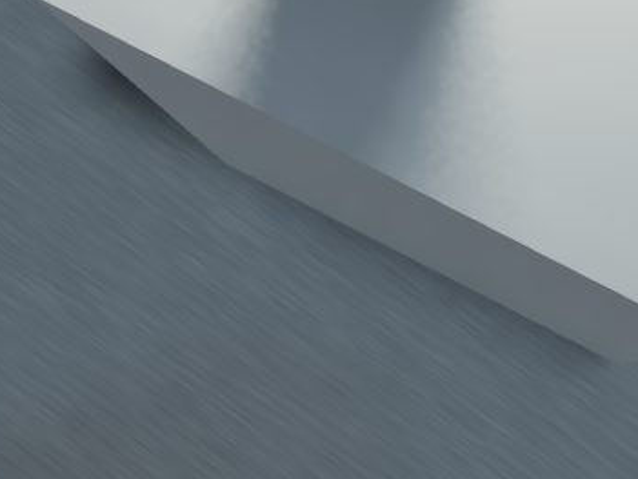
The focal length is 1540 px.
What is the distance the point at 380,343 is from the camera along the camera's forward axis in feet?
3.45

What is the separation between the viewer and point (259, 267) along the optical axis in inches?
41.81

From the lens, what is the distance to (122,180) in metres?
1.07

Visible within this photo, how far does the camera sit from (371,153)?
0.56m

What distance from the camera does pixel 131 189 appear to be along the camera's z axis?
3.524 feet

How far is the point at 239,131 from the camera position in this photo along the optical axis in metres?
0.72
